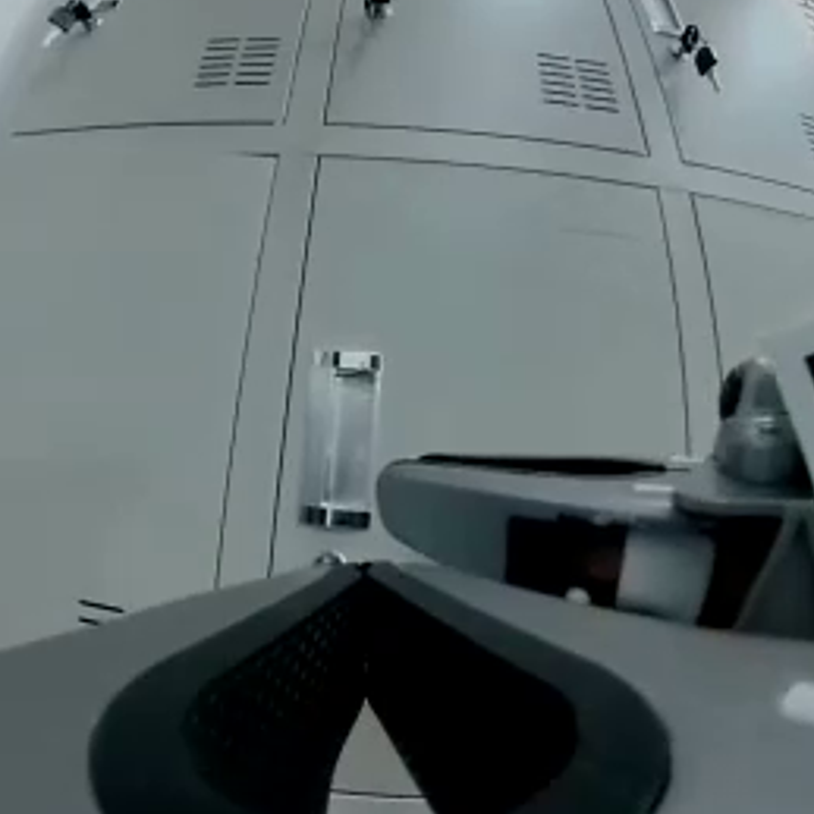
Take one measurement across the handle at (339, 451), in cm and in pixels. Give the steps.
Actual size ~ 10.7 cm
Edge pixels: (335, 529), (346, 350)
Size in pixels = sqrt((346 - 335)**2 + (529 - 350)**2) = 179 px
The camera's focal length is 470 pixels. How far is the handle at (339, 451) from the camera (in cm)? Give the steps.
Distance from the camera = focal length * actual size / size in pixels = 470 * 10.7 / 179 = 28.1 cm
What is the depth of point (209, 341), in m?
0.295
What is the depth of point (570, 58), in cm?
35.7
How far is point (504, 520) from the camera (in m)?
0.112
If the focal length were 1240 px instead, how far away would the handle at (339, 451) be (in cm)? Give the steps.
Distance from the camera = focal length * actual size / size in pixels = 1240 * 10.7 / 179 = 74.1 cm
